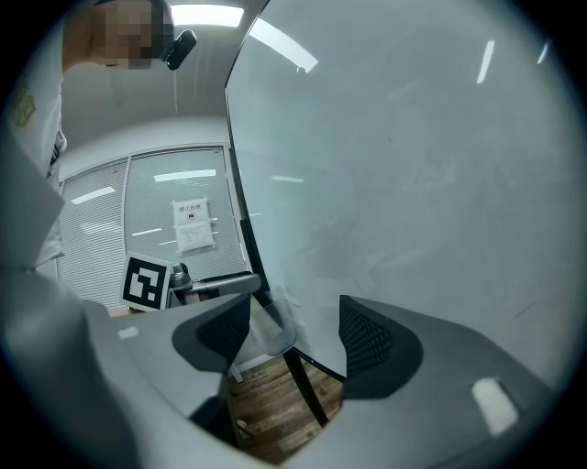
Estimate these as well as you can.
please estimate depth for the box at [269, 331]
~19.4 centimetres.

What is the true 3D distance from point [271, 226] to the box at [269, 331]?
~17.3 centimetres.

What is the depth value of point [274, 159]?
~18.5 centimetres.

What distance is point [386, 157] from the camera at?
~7.9 centimetres.

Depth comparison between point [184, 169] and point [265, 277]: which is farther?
Point [184, 169].

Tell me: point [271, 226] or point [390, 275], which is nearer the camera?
Point [390, 275].

